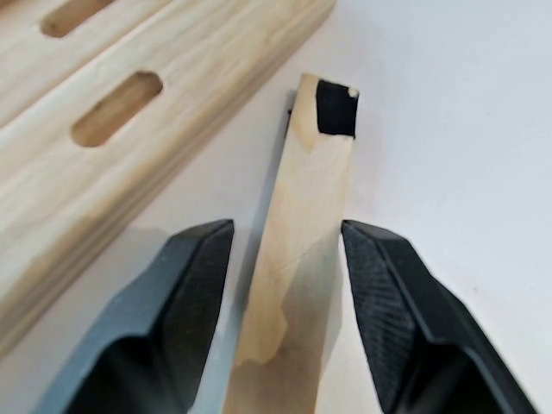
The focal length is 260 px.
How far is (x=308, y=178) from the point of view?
10.1 centimetres

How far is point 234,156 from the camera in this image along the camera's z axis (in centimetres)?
11.0

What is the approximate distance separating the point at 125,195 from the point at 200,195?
30 mm

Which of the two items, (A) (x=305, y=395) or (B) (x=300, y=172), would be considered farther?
(B) (x=300, y=172)

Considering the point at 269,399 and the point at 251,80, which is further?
the point at 251,80

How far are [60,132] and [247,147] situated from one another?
0.203 feet

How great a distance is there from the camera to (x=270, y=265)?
0.09 m

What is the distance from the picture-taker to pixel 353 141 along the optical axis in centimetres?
10.7

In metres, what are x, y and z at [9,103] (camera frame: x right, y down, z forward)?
(-0.076, -0.032, 0.072)

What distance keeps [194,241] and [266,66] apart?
7.9 cm

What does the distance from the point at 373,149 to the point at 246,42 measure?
67mm

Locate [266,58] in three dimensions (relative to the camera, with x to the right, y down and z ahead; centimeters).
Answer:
(-0.6, -6.3, 10.3)

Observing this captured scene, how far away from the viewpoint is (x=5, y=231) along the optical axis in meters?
0.06

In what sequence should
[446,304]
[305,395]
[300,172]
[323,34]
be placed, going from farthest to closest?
1. [323,34]
2. [300,172]
3. [305,395]
4. [446,304]

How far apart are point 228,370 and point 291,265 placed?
0.04 meters

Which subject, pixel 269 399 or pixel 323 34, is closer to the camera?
pixel 269 399

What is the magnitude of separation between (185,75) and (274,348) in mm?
95

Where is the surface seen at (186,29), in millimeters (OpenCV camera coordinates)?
(-34, -68, 94)

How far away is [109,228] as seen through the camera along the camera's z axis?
0.09m

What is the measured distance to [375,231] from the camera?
8.1 centimetres

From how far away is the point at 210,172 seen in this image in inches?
4.20

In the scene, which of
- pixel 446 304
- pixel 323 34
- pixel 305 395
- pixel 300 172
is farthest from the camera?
pixel 323 34

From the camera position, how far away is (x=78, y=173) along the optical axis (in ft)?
0.24
